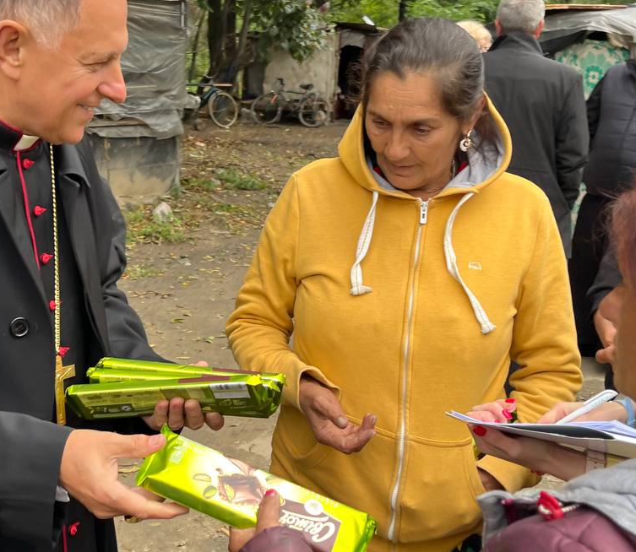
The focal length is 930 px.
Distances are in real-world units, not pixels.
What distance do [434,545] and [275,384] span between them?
0.71 metres

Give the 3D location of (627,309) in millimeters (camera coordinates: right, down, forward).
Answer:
(393, 43, 1184)

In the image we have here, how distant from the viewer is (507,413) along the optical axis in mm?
2098

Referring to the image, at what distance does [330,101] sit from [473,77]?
22.1m

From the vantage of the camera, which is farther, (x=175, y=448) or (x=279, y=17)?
(x=279, y=17)

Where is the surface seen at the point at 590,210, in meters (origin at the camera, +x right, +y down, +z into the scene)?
(1.87, -0.45, 6.39)

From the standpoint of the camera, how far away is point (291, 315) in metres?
2.56

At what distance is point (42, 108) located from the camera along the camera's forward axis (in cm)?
186

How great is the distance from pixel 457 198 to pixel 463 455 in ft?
2.07

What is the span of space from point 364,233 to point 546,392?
0.62m

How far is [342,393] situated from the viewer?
2297 millimetres

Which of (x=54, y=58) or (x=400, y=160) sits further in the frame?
(x=400, y=160)

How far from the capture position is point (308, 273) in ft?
7.69

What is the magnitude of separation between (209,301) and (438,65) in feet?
20.5

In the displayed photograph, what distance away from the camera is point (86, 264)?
205cm

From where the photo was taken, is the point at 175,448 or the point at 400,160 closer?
the point at 175,448

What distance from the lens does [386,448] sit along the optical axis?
224 centimetres

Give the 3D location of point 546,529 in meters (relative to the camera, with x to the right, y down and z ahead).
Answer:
(0.26, 0.29, 1.06)

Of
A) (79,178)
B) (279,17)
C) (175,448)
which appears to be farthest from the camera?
(279,17)

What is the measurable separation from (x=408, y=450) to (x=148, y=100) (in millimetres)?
9565

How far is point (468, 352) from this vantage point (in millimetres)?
2218

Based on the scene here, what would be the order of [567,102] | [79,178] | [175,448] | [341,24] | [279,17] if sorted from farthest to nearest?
[341,24] → [279,17] → [567,102] → [79,178] → [175,448]

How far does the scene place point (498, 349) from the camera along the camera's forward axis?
2.28 meters
